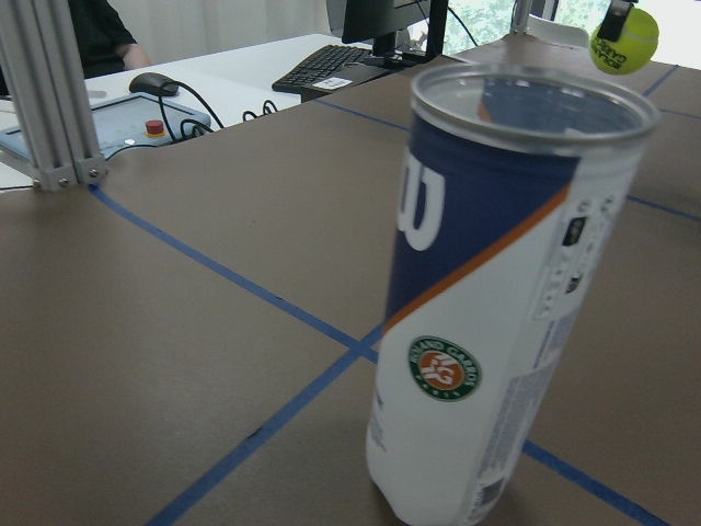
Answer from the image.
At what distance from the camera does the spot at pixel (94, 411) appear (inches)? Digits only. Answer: 12
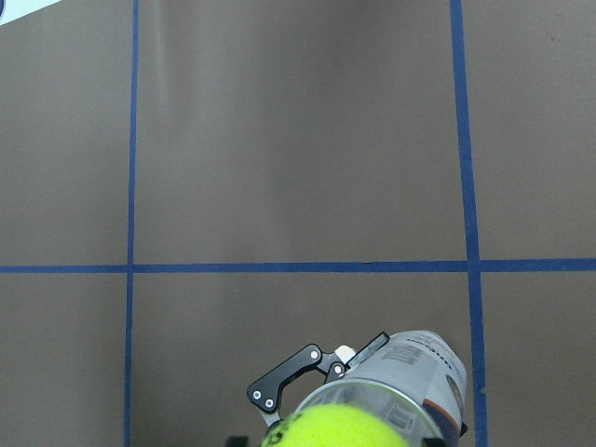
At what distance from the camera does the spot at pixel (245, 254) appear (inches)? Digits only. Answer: 18
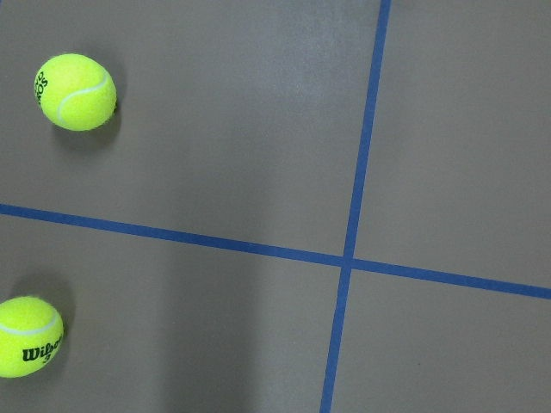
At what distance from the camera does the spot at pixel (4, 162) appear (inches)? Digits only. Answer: 16
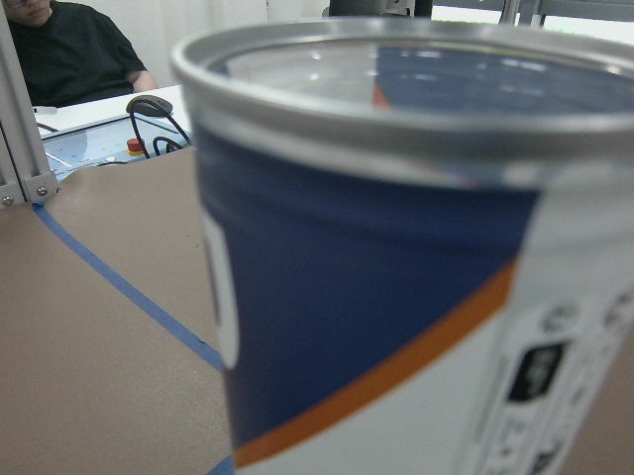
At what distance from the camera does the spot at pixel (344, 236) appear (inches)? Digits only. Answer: 3
